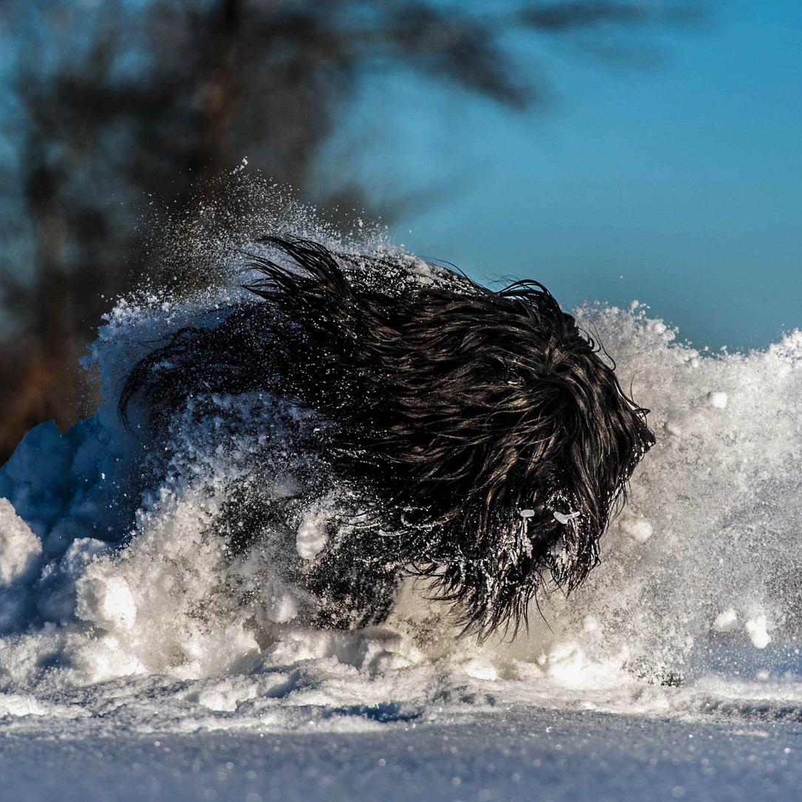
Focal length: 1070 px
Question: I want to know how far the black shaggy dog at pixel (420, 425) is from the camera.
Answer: 5.0 feet

